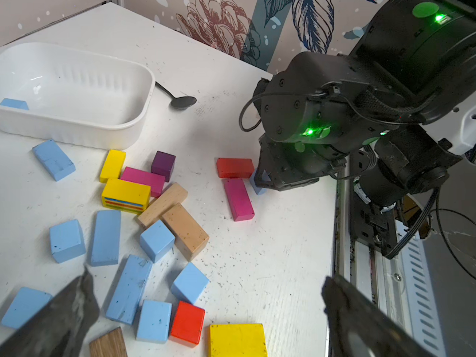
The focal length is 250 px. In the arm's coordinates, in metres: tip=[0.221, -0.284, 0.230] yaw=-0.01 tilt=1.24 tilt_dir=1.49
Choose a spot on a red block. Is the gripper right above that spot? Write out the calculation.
Red block: pixel (188, 325)
Spot straight below the gripper: (168, 356)
Gap right in the picture ≈ 0.015 m
Gap up in the picture ≈ 0.020 m
Picture right, in the arm's axes = (cos(yaw), sin(yaw)) = (cos(-0.01), sin(-0.01)) = (1.000, -0.010)
Picture up, in the arm's axes = (-sin(yaw), cos(yaw)) = (0.010, 1.000)
Move = gap right × picture right + gap up × picture up = 0.015 × (1.000, -0.010) + 0.020 × (0.010, 1.000) = (0.015, 0.020) m
Goal = tip + move = (0.221, -0.284) + (0.015, 0.020) = (0.236, -0.264) m
Distance to move = √(0.015² + 0.020²) = 0.025 m
Lined up (within 0.02 m)? 0.025 ≥ 0.02, so no
